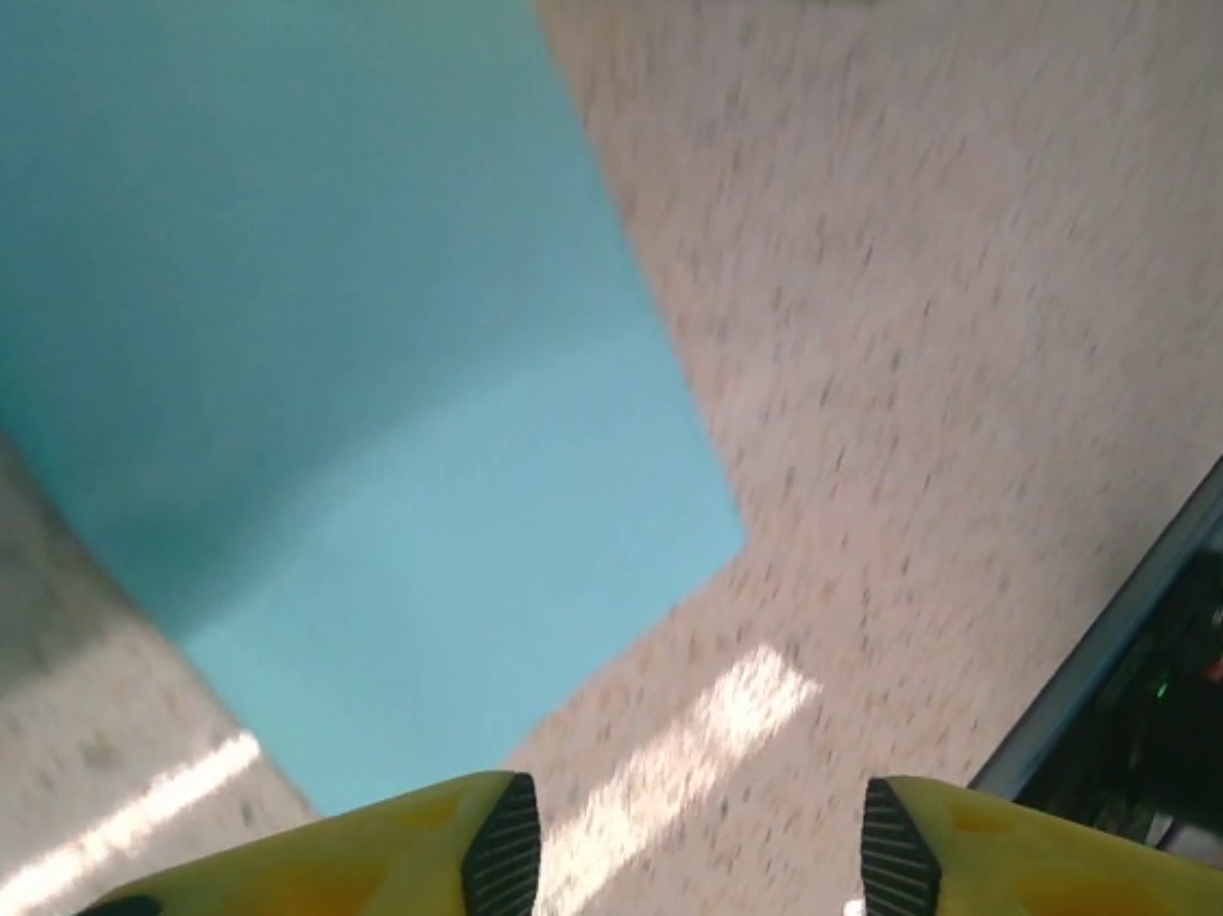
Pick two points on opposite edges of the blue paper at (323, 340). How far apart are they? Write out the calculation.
Real size ≈ 9.5 cm
Edges: (31, 461), (616, 220)
Size in pixels = √((616 − 31)² + (461 − 220)²) = 633 px
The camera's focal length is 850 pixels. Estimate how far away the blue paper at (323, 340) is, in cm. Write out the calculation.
Distance from the camera = focal length × real size / size in pixels = 850 × 9.5 / 633 = 12.8 cm
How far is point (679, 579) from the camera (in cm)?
17.9
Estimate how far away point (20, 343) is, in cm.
10.0
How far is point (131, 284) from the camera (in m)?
0.106
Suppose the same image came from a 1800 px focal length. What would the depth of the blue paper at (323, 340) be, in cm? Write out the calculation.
Distance from the camera = focal length × real size / size in pixels = 1800 × 9.5 / 633 = 27.0 cm
